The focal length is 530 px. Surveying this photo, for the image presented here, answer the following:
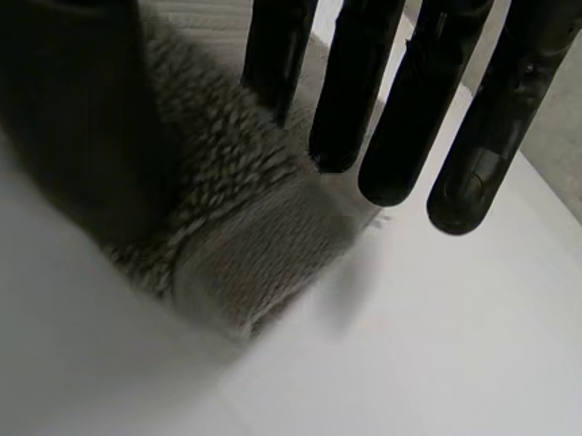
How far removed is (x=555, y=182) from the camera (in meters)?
0.578

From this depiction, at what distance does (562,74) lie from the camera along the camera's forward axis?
544 millimetres

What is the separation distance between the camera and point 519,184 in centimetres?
49.2

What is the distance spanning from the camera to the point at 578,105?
1.793ft

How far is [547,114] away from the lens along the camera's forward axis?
1.838 ft

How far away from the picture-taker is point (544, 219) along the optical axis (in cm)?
48.5
